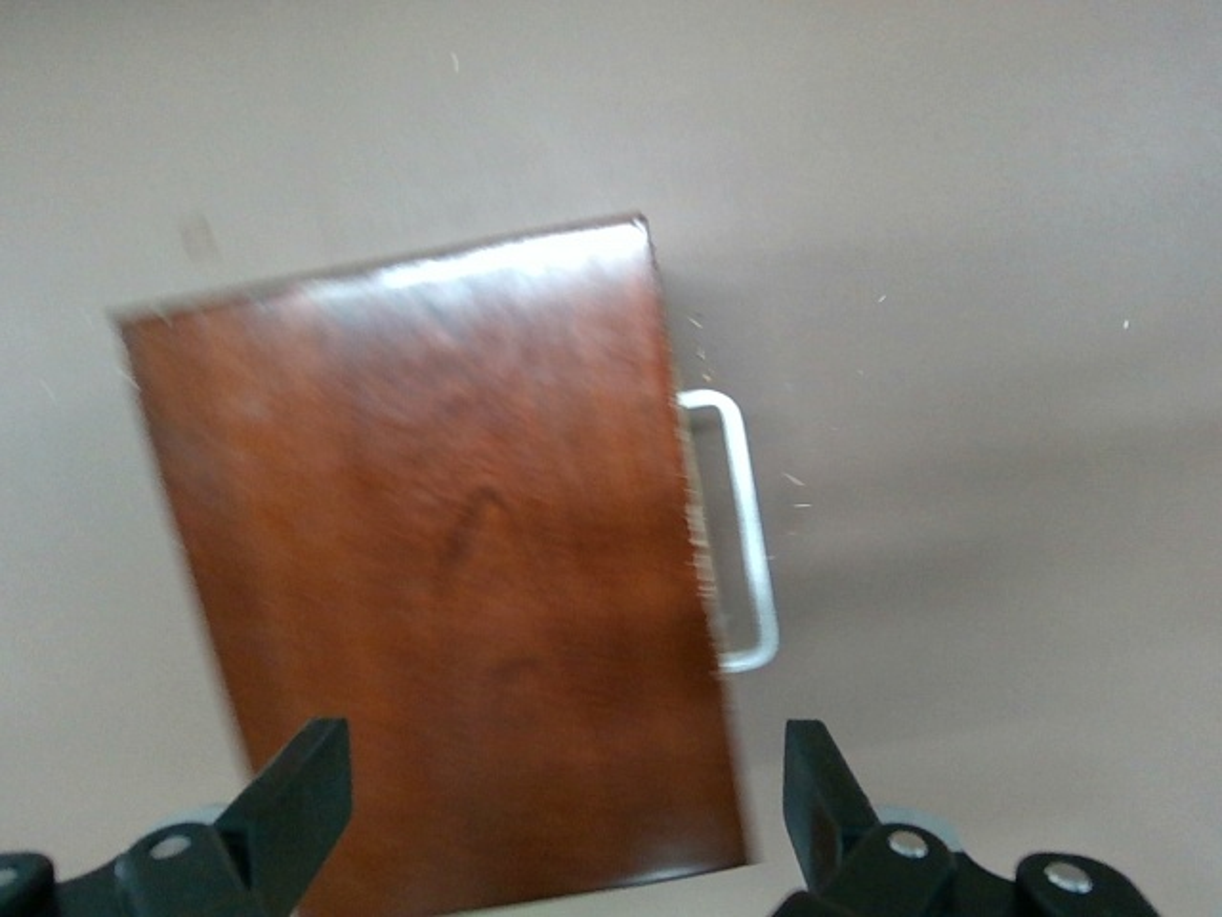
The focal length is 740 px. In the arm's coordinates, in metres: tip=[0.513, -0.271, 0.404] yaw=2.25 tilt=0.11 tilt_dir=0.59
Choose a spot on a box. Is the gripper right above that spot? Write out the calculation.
Box: at (449, 574)
Where the gripper would land: (599, 513)
Offset right in the image ≈ -0.076 m
Offset up in the image ≈ -0.030 m
Image right, in the arm's axes = (cos(yaw), sin(yaw)) = (cos(2.25), sin(2.25)) = (-0.628, 0.778)
Image up, in the arm's axes = (-sin(yaw), cos(yaw)) = (-0.778, -0.628)
Move = offset right × image right + offset up × image up = -0.076 × (-0.628, 0.778) + (-0.030) × (-0.778, -0.628) = (0.071, -0.040) m
Target = tip + move = (0.513, -0.271) + (0.071, -0.040) = (0.584, -0.311) m
Distance to move = √(0.071² + (-0.040)²) = 0.081 m
Lined up (within 0.02 m)? 0.081 ≥ 0.02, so no
